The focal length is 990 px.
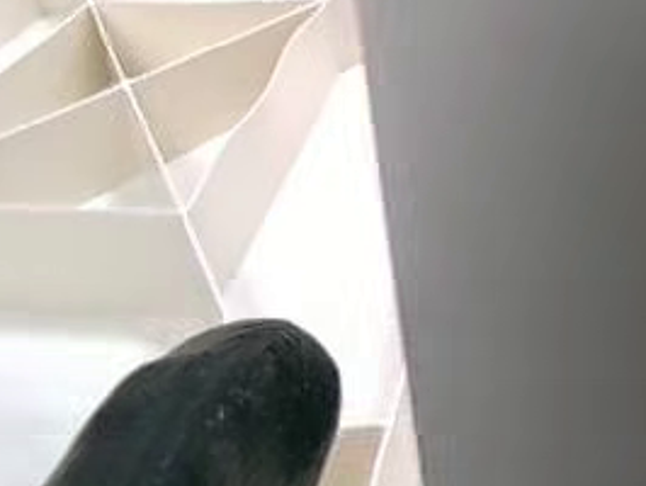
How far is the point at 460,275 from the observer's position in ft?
0.197

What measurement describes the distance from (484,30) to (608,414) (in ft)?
0.077

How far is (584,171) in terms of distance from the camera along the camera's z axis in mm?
52

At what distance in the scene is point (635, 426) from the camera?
0.057m

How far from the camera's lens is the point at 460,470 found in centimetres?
6.7

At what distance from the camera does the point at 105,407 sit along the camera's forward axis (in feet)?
0.276

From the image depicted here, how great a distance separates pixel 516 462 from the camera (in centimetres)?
6.2

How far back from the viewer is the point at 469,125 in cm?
5.6

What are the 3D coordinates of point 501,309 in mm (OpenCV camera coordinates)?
(11, 4, 59)

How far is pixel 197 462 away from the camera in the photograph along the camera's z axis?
2.80 inches

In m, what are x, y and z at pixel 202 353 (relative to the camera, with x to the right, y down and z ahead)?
(-0.010, 0.009, 0.091)

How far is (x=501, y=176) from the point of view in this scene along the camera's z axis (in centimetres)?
5.5

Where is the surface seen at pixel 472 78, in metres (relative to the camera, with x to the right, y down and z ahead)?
(0.008, -0.009, 0.054)
